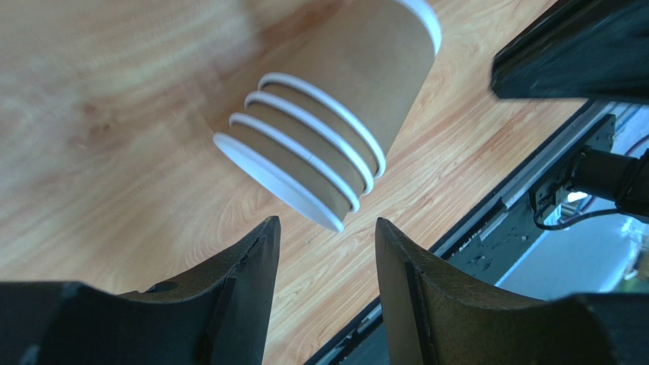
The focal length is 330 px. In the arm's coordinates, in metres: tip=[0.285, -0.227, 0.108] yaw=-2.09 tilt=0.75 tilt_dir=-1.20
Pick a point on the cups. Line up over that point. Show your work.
Cups: pixel (335, 114)
Spot straight below the gripper: (318, 221)
Gap right in the image ≈ 0.014 m
Gap up in the image ≈ 0.048 m
Image right, in the arm's axes = (cos(yaw), sin(yaw)) = (cos(-2.09), sin(-2.09)) = (-0.496, -0.868)
Image up, in the arm's axes = (-sin(yaw), cos(yaw)) = (0.868, -0.496)
Move = gap right · image right + gap up · image up = 0.014 · (-0.496, -0.868) + 0.048 · (0.868, -0.496) = (0.035, -0.036) m
New position = tip + move = (0.285, -0.227) + (0.035, -0.036) = (0.320, -0.263) m
Length of the move = √(0.035² + (-0.036)²) = 0.050 m
Lined up before the move (within 0.02 m)? 0.050 ≥ 0.02, so no
